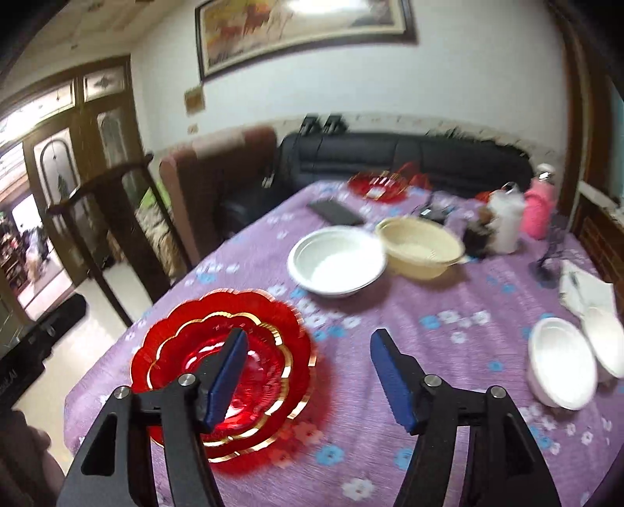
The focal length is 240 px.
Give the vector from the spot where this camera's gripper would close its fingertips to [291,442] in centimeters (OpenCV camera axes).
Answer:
(-1.6, 12.0, 4.6)

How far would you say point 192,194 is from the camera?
3.942 feet

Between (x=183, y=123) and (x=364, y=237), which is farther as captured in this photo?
(x=183, y=123)

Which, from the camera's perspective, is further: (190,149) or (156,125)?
(156,125)

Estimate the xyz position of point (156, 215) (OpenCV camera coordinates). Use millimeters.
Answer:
(-1397, -499, 1859)

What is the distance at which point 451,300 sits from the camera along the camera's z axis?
11.55 inches

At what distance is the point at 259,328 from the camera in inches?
10.32

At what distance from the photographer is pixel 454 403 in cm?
6.0

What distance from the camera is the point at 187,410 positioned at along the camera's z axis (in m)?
0.057

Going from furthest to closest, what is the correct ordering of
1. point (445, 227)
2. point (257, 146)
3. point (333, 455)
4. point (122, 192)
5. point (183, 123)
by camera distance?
point (183, 123), point (257, 146), point (122, 192), point (445, 227), point (333, 455)

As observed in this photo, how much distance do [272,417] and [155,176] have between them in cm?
348.9

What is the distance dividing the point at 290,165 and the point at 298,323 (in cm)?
153.9

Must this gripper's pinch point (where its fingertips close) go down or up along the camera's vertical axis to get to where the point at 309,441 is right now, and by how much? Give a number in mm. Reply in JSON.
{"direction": "down", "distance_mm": 120}

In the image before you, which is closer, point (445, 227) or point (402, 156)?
point (445, 227)

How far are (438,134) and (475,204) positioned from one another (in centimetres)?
110.4

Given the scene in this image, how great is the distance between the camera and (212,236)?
143.4 cm

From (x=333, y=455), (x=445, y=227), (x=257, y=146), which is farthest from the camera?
(x=257, y=146)

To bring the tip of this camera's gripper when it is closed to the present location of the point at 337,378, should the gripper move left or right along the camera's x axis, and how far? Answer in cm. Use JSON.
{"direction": "right", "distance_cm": 3.0}

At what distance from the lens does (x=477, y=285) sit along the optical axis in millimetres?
306

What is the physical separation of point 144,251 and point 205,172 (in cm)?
75.1

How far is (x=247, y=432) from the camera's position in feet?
0.530

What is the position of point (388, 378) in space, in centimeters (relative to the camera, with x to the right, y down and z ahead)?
(3.5, 4.8, 9.3)

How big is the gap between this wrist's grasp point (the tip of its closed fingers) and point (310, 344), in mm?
92

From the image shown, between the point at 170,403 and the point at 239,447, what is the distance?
12.2cm

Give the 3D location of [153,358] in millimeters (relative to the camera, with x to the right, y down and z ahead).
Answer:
(-182, 105, 225)

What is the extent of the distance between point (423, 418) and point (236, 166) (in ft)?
5.336

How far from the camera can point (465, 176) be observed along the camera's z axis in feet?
3.706
